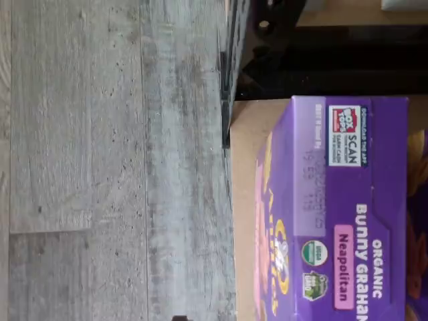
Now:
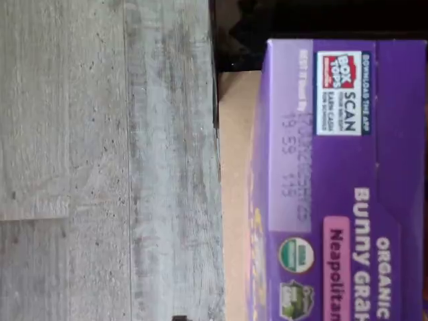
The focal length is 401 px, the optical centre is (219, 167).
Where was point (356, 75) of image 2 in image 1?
[357, 123]
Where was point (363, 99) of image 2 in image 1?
[362, 140]
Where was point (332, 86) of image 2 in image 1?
[340, 131]
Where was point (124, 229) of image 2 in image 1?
[141, 240]
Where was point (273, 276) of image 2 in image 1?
[298, 268]
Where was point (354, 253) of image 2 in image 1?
[356, 251]
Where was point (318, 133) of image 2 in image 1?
[330, 164]
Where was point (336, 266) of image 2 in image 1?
[343, 260]
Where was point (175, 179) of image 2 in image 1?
[187, 194]
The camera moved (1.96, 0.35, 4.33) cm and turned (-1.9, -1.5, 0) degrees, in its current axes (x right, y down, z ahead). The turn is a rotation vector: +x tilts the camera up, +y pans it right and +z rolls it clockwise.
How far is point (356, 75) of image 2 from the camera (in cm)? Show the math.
In image 1: (357, 123)
Lens distortion: small
With the camera's turn undone = (357, 123) rotated by (1.9, 1.5, 0) degrees = (369, 109)
Parallax in y = 109 - 75 = 34 px
Pixels from centre = 109 - 167 = -58 px
Depth = (focal length * move down - pixels from centre * move ahead) / parallax = (401 * 0.35 - (-58) * 4.33) / 34 = (140.35 - (-251.14)) / 34 = 391.49 / 34 = 11.5 cm
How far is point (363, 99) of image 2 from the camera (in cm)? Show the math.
In image 1: (362, 140)
Lens distortion: small
With the camera's turn undone = (362, 140) rotated by (1.9, 1.5, 0) degrees = (374, 126)
Parallax in y = 126 - 99 = 27 px
Pixels from centre = 126 - 167 = -41 px
Depth = (focal length * move down - pixels from centre * move ahead) / parallax = (401 * 0.35 - (-41) * 4.33) / 27 = (140.35 - (-177.53)) / 27 = 317.88 / 27 = 11.8 cm
